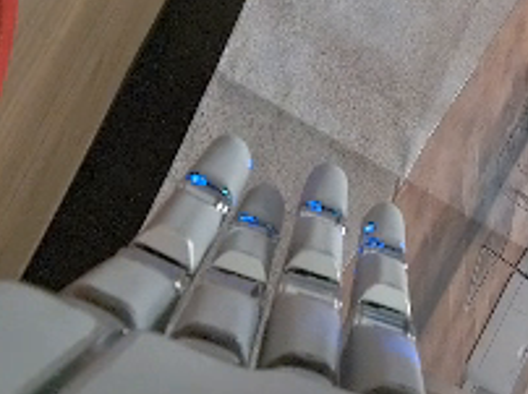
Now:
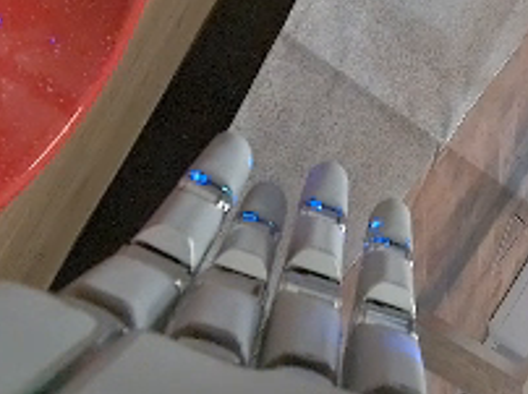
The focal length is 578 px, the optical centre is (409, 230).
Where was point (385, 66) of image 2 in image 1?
[334, 100]
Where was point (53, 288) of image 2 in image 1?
out of view
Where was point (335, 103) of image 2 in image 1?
[282, 144]
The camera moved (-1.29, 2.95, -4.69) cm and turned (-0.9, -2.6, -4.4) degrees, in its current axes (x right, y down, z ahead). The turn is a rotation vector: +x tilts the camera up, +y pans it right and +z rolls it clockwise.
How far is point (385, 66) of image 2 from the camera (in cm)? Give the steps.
Same point in image 1: (334, 100)
Lens distortion: small, but non-square pixels can throw off triangulation
Estimated depth: about 59.6 cm
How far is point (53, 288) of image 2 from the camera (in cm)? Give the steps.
Same point in image 1: out of view, so can't triangulate
Estimated depth: about 57.5 cm
